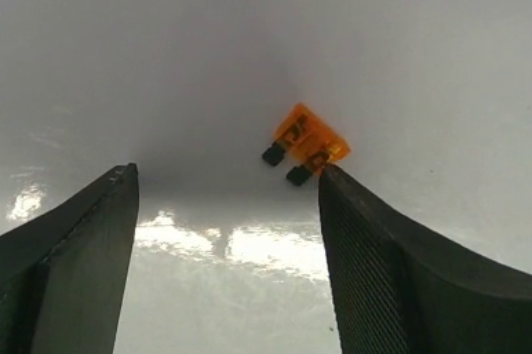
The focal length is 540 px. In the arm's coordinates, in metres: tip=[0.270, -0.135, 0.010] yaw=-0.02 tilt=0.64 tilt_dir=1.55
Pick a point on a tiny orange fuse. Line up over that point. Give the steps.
Tiny orange fuse: at (302, 135)
Where the gripper would land: (204, 167)
Error right in the image ≈ 0.028 m
Error up in the image ≈ 0.010 m
Image right, in the arm's axes = (cos(yaw), sin(yaw)) = (cos(-0.02), sin(-0.02)) = (1.000, -0.020)
Image up, in the arm's axes = (-sin(yaw), cos(yaw)) = (0.020, 1.000)
Move = error right · image right + error up · image up = 0.028 · (1.000, -0.020) + 0.010 · (0.020, 1.000) = (0.028, 0.009) m
New position = tip + move = (0.270, -0.135) + (0.028, 0.009) = (0.298, -0.126) m
Distance to move = √(0.028² + 0.009²) = 0.029 m
Lined up already (within 0.02 m)? 0.029 ≥ 0.02, so no
